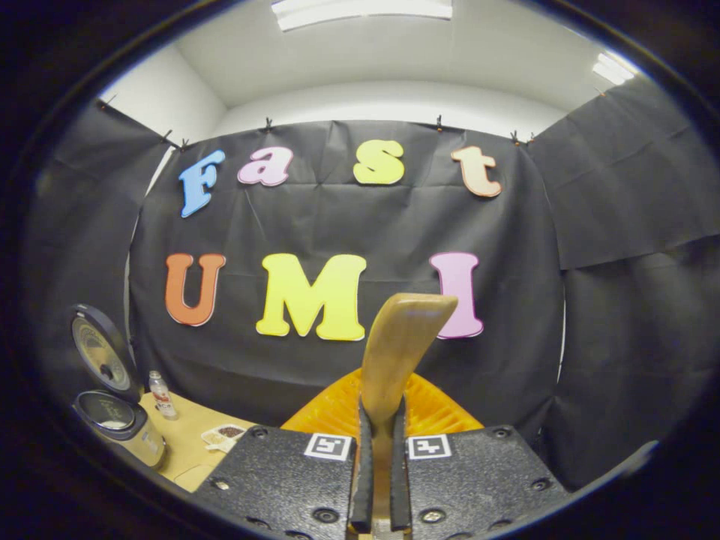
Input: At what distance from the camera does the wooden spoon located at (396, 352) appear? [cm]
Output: approximately 8.5 centimeters
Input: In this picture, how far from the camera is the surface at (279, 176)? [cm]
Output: approximately 87.5 centimeters
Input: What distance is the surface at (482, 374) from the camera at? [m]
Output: approximately 0.644 meters
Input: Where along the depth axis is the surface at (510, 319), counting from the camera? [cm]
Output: approximately 68.1 centimeters
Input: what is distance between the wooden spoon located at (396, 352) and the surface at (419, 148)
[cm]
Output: approximately 106.6 centimeters
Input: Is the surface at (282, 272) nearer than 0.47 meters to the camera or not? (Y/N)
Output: N
